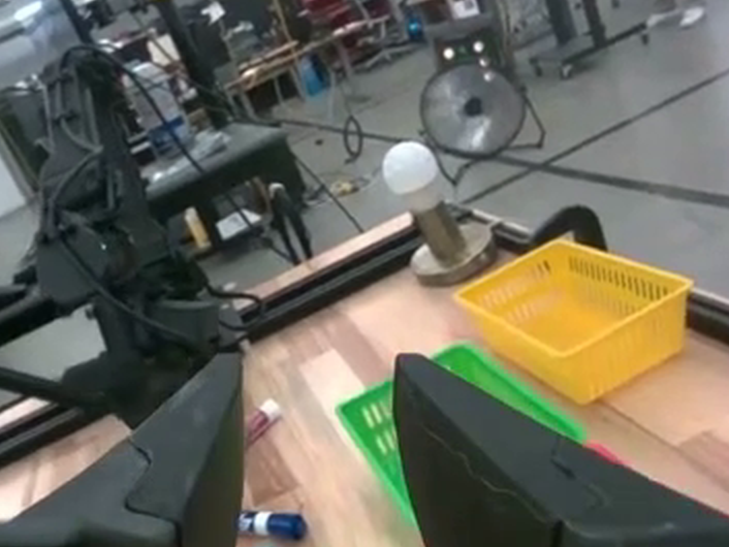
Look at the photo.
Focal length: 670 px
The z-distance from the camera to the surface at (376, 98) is 4.79 m.
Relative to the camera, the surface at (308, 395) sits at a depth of 0.65 m.
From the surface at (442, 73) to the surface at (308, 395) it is 3.40 m.
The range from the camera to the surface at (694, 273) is 2.21 m.
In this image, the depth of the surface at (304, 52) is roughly 4.59 m.
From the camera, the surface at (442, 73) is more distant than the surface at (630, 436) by 3.32 m.
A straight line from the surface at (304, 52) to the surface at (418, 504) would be 4.77 m long.
